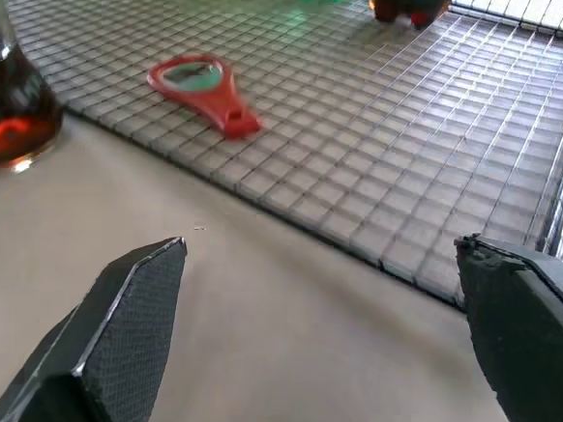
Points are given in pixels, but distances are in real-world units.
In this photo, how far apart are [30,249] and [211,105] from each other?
10.1cm

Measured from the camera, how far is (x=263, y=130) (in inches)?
7.43

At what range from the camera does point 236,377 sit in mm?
108

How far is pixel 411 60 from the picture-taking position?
0.243 meters

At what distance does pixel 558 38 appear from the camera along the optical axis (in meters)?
0.268

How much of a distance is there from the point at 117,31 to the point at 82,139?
0.422 ft

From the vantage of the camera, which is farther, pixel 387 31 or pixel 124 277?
pixel 387 31

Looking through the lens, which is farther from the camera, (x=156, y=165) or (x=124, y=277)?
(x=156, y=165)

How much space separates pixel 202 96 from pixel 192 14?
5.48 inches

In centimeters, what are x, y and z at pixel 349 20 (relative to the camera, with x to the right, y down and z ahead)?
(5.1, -14.3, 28.6)

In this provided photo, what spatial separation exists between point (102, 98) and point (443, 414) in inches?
8.32

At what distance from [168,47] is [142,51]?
0.017m

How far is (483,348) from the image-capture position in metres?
0.084

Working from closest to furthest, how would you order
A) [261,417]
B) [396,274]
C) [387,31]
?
1. [261,417]
2. [396,274]
3. [387,31]

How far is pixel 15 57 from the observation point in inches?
6.35

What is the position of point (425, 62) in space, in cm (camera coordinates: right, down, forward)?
(9.1, -9.5, 24.3)

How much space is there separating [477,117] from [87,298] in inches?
7.90

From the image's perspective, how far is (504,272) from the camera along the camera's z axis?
0.076m

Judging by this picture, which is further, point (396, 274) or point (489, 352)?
point (396, 274)

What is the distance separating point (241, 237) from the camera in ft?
0.474

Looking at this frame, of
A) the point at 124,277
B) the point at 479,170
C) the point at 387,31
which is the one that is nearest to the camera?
the point at 124,277

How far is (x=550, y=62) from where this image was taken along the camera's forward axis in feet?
0.807

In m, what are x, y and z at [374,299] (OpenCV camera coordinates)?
(0.031, 0.029, 0.126)
